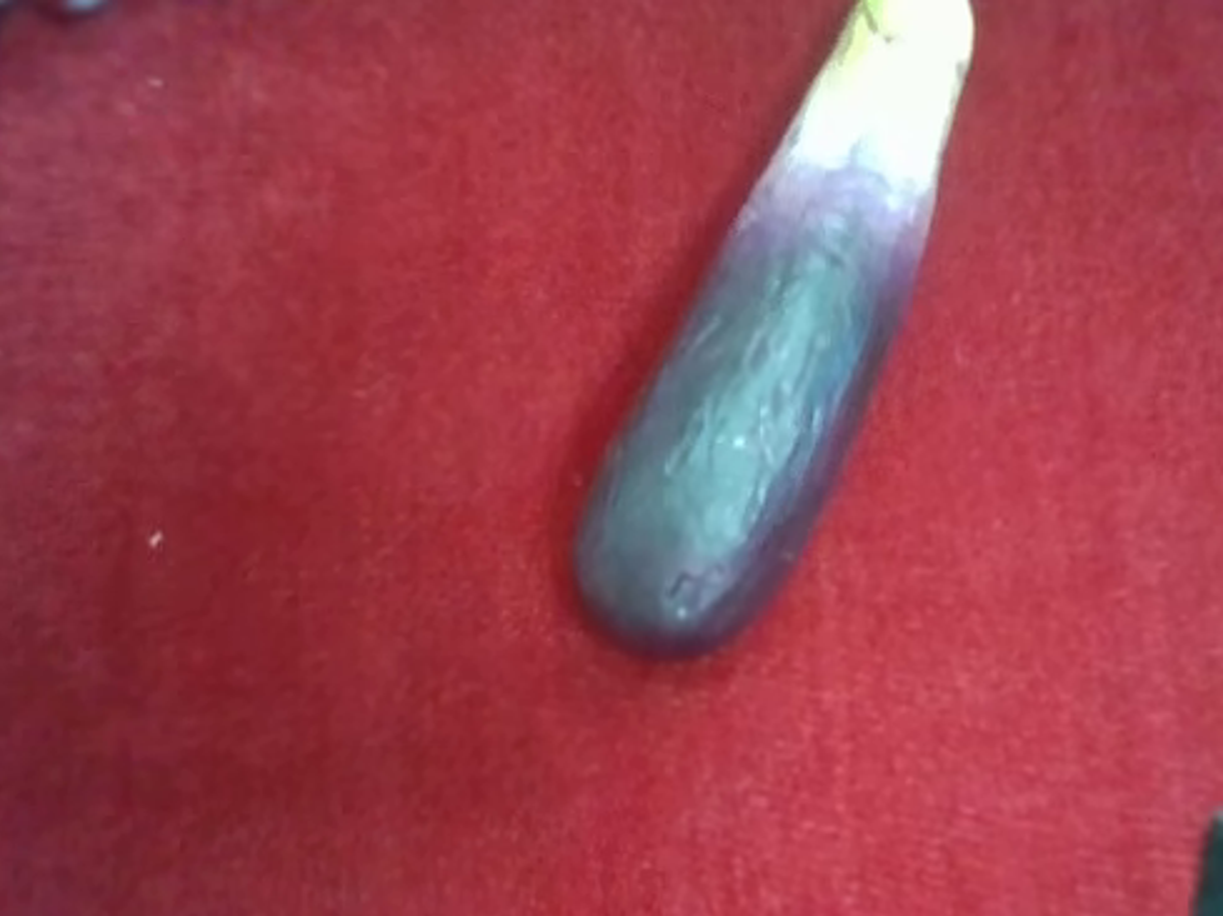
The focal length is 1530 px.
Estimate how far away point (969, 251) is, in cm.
32.8
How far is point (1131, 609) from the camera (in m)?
0.312
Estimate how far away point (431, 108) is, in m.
0.351
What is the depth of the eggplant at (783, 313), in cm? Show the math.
True size ≈ 3.9 cm
Opposite edges: (706, 275), (881, 362)
Size in the image = √((881 − 706)² + (362 − 275)²) = 195 px
Distance from the camera = focal length × true size ÷ size in the image = 1530 × 3.9 ÷ 195 = 30.6 cm
